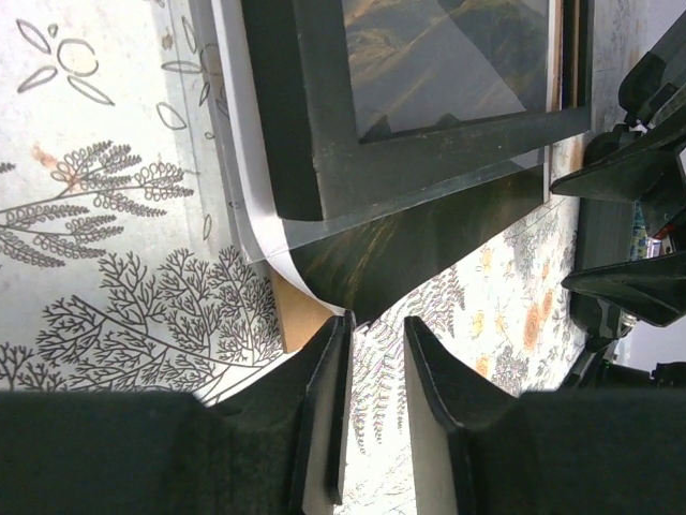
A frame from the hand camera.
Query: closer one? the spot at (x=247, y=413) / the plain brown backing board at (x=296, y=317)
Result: Looks like the spot at (x=247, y=413).
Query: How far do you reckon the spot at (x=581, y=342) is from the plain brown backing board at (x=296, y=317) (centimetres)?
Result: roughly 49.1 centimetres
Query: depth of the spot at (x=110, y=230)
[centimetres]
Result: Approximately 12.0 centimetres.
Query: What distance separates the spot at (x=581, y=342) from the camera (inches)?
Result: Close to 21.2 inches.
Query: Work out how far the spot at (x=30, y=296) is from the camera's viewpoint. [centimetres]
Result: Somewhere near 10.9 centimetres.
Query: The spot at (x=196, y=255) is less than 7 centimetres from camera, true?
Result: Nope.
